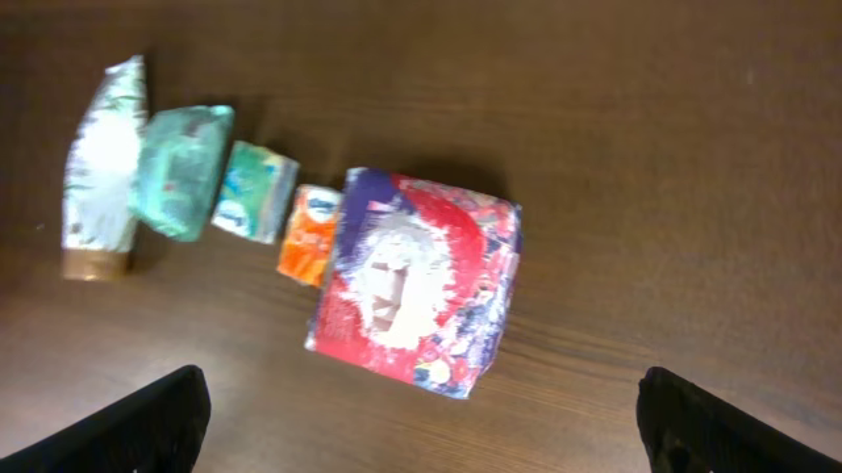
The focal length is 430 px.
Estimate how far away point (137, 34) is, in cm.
43.6
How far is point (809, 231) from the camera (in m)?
0.258
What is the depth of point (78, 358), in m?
0.434
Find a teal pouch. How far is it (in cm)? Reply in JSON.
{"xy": [171, 199], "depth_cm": 35.3}
